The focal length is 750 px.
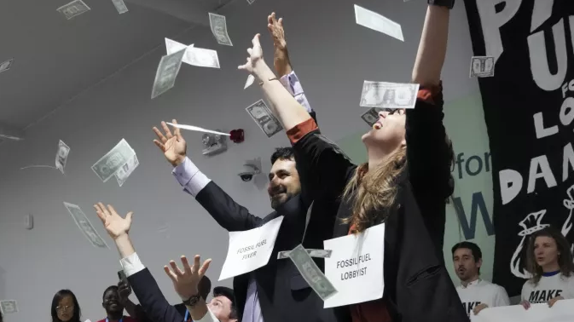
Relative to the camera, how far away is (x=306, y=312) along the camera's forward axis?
6.63 feet

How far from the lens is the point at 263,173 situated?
5177 millimetres

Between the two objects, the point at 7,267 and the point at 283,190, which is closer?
the point at 283,190

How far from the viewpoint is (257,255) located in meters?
1.90

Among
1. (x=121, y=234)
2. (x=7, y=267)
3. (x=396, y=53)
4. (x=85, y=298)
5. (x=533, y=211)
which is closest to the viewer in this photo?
(x=121, y=234)

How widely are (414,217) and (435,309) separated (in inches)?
7.6

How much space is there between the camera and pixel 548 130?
144 inches

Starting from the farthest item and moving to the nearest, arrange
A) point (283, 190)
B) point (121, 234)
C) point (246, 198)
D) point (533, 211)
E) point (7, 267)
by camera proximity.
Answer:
point (7, 267) → point (246, 198) → point (533, 211) → point (121, 234) → point (283, 190)

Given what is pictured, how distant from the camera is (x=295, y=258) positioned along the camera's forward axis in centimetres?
157

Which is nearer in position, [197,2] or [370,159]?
[370,159]

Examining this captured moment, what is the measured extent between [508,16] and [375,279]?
2.85 m

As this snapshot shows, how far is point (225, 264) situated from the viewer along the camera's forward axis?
6.48ft

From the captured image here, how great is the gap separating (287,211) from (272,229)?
214 millimetres

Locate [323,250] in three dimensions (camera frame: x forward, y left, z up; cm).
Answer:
(154, -7, -18)

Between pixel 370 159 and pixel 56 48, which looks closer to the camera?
pixel 370 159

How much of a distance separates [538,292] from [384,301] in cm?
217

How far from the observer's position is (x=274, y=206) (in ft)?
7.53

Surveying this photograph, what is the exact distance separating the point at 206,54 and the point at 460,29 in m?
1.79

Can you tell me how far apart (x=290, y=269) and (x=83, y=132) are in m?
5.36

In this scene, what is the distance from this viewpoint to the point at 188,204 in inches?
228

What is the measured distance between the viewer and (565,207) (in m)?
3.51

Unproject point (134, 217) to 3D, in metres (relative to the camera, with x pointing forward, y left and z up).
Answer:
(6.29, 1.28, -0.48)

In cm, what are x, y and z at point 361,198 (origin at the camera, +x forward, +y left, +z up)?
(155, -15, -8)
